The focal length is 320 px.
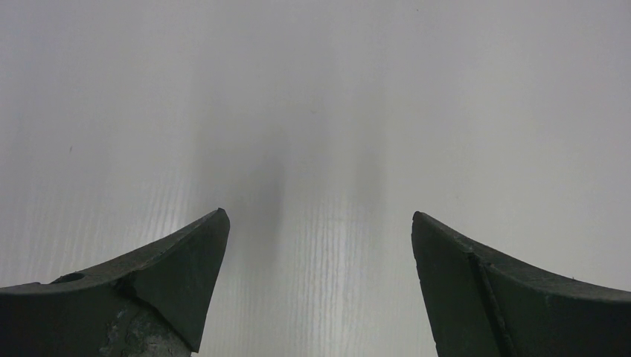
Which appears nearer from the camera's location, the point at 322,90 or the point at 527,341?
the point at 527,341

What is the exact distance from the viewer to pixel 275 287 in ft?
0.805

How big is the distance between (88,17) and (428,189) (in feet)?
0.981

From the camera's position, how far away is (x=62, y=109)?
0.714 ft

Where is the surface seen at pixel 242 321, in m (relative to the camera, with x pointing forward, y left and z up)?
(0.237, 0.058, -0.104)

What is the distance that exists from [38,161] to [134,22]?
0.118 m

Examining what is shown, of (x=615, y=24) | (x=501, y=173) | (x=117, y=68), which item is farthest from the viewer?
(x=615, y=24)

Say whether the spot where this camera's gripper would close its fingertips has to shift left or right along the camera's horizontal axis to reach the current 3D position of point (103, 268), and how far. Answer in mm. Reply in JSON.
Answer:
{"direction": "left", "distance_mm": 55}

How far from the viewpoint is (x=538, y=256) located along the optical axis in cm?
31.8

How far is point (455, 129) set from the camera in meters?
0.306

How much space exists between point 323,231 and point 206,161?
0.106 m

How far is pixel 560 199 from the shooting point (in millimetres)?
334

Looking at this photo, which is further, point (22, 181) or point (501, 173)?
point (501, 173)

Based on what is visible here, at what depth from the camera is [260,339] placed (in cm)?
23.9

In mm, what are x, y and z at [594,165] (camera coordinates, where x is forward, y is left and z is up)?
(354, -305, 18)

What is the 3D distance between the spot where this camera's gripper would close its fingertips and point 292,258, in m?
0.113

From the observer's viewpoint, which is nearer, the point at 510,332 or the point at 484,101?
the point at 510,332

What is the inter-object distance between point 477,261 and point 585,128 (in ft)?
1.237

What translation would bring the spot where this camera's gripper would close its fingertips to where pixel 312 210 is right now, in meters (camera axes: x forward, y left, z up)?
(0.110, 0.005, -0.006)

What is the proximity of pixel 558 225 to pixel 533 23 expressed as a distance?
222 millimetres

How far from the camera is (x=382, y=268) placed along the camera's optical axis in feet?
0.889

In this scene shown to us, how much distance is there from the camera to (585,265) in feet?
1.099

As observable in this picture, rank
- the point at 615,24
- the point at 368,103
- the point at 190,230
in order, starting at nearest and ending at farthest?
1. the point at 190,230
2. the point at 368,103
3. the point at 615,24

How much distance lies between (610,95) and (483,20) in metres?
0.188

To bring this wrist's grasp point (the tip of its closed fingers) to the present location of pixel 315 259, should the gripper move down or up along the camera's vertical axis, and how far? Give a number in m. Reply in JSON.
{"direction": "down", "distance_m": 0.045}

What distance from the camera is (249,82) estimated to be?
0.840ft

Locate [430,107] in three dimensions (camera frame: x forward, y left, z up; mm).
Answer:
(301, -102, 70)
